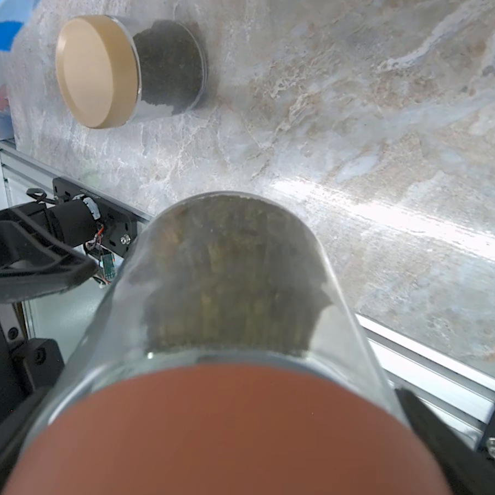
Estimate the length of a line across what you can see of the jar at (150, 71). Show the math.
Physical size ≈ 13.0 cm
Edges: (56, 71), (206, 71)
Size in the image = 206 − 56 = 150 px
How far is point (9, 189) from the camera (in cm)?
74.9
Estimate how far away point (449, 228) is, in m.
0.266
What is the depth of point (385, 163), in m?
0.281
